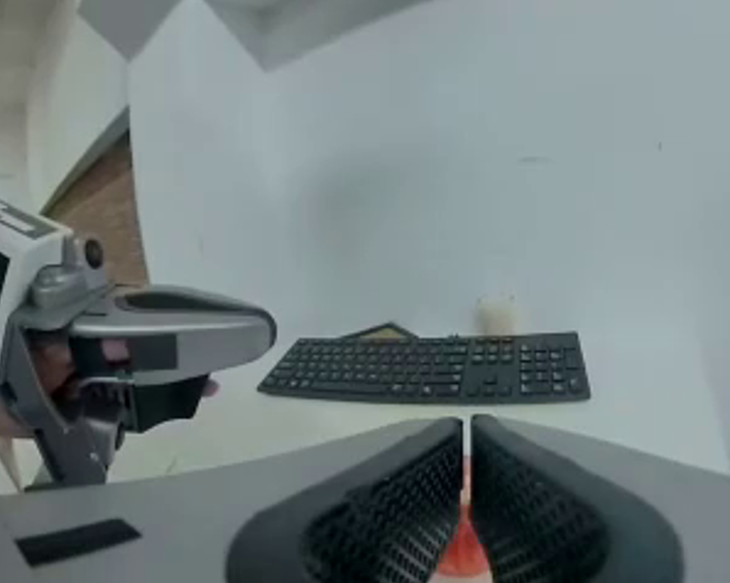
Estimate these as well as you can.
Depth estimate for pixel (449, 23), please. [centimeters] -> 49.1
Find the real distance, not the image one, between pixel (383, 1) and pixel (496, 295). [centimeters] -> 57.2
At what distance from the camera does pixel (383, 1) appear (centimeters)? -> 56.1
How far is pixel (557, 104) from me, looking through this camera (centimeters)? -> 42.0
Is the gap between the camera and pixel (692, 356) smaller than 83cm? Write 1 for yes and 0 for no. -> 1
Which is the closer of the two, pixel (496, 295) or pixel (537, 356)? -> pixel (537, 356)
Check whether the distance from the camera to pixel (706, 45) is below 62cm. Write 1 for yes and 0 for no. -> 1
